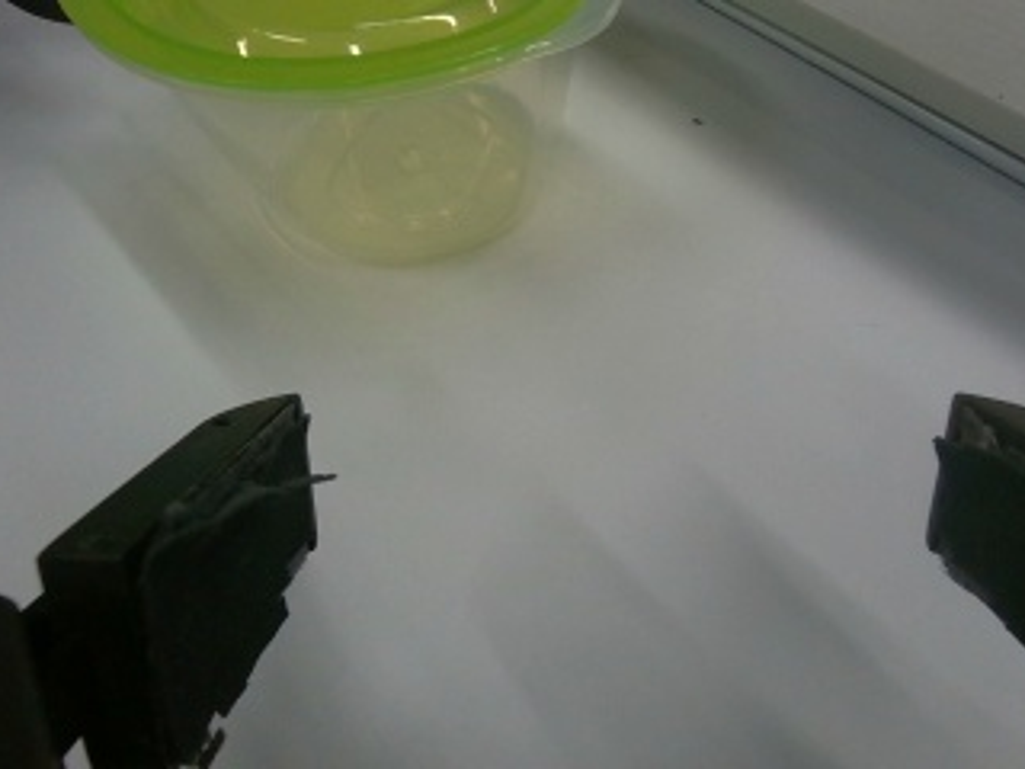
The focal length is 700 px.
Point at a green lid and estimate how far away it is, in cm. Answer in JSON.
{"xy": [238, 43], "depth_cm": 11.6}
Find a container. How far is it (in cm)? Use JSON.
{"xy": [382, 142], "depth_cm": 19.1}
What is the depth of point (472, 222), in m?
0.175
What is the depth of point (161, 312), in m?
0.164
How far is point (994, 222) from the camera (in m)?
0.170
